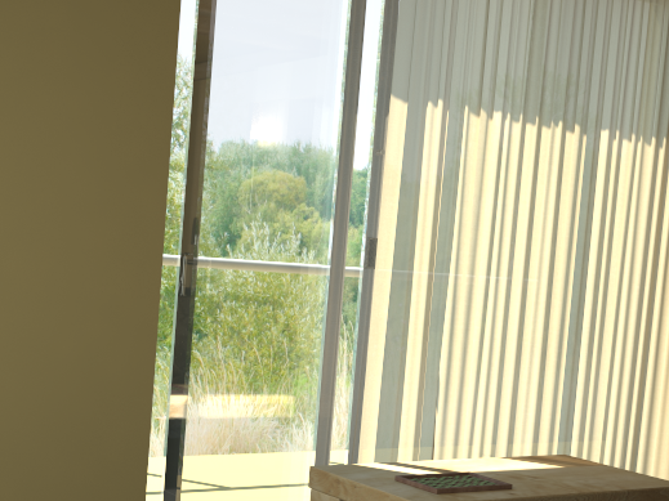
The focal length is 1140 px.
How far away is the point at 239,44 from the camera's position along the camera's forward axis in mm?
3963

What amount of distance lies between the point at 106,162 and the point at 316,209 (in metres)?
0.95

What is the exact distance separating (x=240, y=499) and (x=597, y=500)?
1265 mm

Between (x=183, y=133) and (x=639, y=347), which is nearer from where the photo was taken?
(x=183, y=133)

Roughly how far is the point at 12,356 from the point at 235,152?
1.10 metres

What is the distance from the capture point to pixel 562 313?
468 centimetres

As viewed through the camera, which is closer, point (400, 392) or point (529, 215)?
point (400, 392)

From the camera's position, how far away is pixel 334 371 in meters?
4.26

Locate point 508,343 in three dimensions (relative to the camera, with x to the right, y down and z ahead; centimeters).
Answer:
(67, 36, 449)

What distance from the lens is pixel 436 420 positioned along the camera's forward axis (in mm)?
4315

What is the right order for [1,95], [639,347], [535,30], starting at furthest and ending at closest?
[639,347], [535,30], [1,95]

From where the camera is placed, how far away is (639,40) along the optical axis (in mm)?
4847

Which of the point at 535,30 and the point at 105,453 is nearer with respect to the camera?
the point at 105,453

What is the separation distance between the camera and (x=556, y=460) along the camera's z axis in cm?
399

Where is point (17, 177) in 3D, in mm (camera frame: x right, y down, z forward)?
(-936, -219, 3325)

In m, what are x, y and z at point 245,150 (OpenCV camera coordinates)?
(-0.31, -0.35, 4.00)

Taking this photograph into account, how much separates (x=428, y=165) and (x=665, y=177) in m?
1.30

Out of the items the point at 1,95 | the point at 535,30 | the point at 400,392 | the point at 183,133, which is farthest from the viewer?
the point at 535,30

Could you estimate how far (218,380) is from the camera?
397cm

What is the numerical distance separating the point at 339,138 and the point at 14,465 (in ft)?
5.54

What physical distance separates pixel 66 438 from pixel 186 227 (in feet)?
2.77

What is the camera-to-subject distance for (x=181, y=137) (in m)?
3.84

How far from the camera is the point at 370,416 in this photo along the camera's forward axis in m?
4.11
